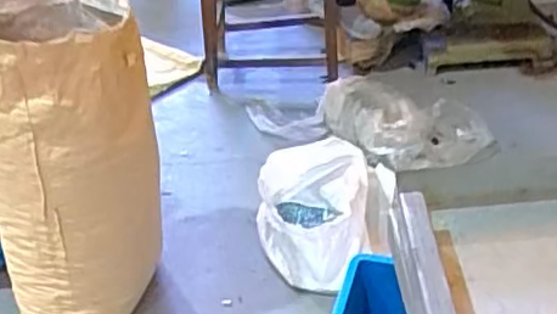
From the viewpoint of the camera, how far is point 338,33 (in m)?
2.83

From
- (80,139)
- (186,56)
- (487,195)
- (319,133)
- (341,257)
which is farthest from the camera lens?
(186,56)

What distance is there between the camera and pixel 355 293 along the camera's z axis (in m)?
1.27

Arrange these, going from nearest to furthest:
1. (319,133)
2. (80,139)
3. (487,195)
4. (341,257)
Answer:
(487,195)
(80,139)
(341,257)
(319,133)

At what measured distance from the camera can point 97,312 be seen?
1540mm

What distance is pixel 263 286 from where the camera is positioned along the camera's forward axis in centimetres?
177.3

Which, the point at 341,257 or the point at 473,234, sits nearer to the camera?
the point at 473,234

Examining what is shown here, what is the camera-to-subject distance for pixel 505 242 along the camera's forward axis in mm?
602

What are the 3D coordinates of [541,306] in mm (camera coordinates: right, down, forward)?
(190, 108, 531)

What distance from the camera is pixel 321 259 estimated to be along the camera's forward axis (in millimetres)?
1743

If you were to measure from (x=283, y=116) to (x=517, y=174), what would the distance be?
1.88 metres

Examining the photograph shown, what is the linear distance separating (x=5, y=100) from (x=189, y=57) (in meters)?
1.47

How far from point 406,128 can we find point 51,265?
3.813 feet

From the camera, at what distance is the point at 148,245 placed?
1.53 metres

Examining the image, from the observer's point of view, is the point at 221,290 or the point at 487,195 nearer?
the point at 487,195

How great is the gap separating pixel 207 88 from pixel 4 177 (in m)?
1.32

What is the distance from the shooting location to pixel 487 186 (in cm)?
65.7

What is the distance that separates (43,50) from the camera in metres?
1.28

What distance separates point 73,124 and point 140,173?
0.18 m

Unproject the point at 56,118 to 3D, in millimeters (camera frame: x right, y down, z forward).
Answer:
(-385, -65, 1338)

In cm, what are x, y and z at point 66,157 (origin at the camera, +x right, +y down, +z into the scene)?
(-38.1, 0.3, 137.9)

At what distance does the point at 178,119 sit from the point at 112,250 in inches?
41.43

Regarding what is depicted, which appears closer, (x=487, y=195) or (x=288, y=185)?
(x=487, y=195)
